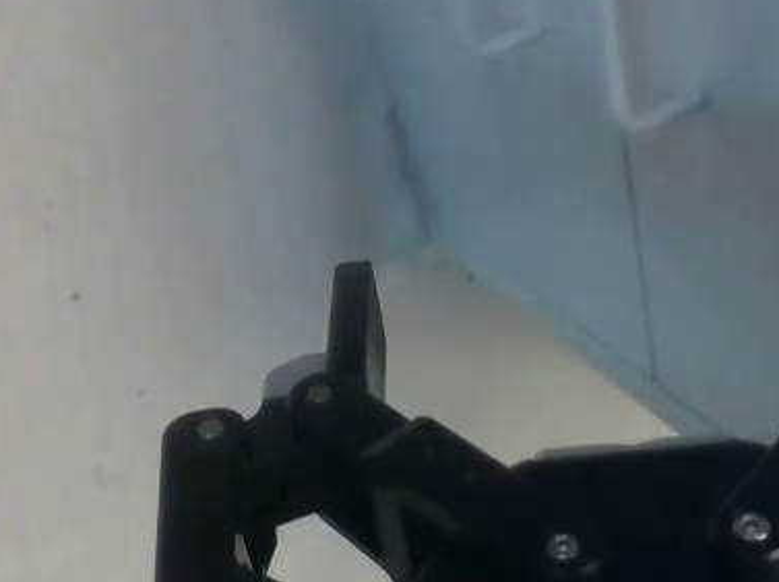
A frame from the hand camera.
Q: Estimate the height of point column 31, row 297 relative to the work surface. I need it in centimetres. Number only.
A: 0.0
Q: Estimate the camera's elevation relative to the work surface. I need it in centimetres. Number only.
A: 46.3
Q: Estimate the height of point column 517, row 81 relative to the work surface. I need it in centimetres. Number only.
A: 11.5
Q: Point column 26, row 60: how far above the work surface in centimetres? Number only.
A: 0.0
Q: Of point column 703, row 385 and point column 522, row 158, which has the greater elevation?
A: point column 703, row 385
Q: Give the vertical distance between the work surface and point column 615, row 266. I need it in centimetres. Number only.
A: 15.7
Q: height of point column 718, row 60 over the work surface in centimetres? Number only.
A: 22.5
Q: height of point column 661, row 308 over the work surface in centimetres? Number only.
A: 18.2
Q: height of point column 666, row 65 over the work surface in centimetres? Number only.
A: 20.5
